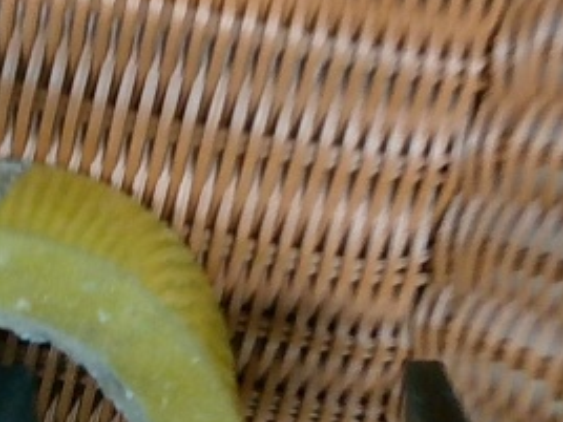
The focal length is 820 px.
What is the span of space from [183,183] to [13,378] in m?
0.056

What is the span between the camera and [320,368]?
0.660 ft

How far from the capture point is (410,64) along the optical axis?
183 millimetres

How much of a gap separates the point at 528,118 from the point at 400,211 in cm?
3.7

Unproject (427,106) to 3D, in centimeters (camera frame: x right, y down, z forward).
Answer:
(3.4, -2.5, 18.7)

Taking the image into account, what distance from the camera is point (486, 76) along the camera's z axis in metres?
0.188

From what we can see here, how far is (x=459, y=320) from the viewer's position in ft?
0.625

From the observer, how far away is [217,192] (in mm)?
187

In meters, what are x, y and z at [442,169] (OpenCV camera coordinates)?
(0.038, -0.010, 0.193)

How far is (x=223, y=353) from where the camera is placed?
159 millimetres

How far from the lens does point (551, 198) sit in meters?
0.172

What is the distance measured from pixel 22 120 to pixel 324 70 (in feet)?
0.224

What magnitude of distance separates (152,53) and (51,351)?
2.90 inches

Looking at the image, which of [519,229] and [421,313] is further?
[421,313]

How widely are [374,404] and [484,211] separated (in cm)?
5.5

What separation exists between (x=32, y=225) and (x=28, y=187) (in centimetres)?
2.3

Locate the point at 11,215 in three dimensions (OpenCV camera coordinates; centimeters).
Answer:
(-4.5, 0.0, 13.5)

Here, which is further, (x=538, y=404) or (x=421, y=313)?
(x=421, y=313)

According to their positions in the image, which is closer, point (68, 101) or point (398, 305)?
point (68, 101)

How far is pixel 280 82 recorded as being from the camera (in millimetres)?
182

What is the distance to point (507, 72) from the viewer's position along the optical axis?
0.183 metres
